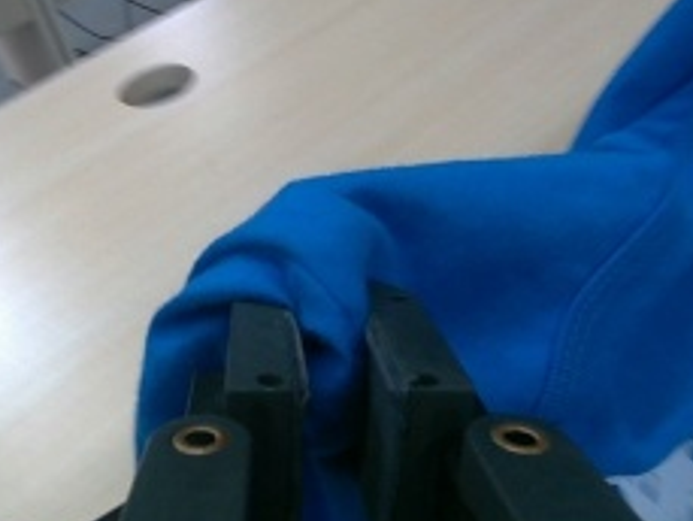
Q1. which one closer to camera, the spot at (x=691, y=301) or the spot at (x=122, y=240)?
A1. spot at (x=691, y=301)

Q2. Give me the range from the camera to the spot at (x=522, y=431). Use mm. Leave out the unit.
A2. 72

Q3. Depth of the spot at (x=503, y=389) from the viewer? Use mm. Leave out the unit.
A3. 109

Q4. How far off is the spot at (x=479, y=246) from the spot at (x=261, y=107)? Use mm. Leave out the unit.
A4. 283

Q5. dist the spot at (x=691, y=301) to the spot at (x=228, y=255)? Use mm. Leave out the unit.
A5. 114

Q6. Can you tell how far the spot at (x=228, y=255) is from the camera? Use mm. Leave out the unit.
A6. 100

